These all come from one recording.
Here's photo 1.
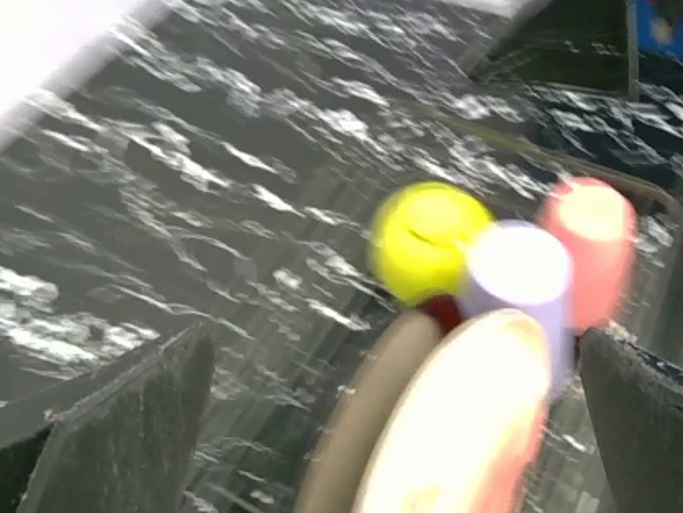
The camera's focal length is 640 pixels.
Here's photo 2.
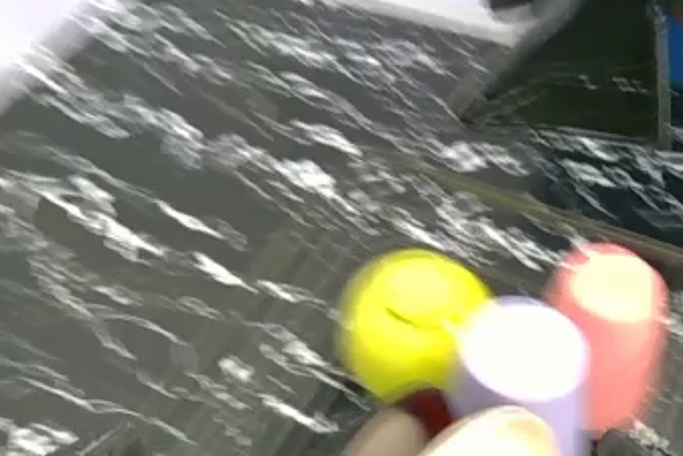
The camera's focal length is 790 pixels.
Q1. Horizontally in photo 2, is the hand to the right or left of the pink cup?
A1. left

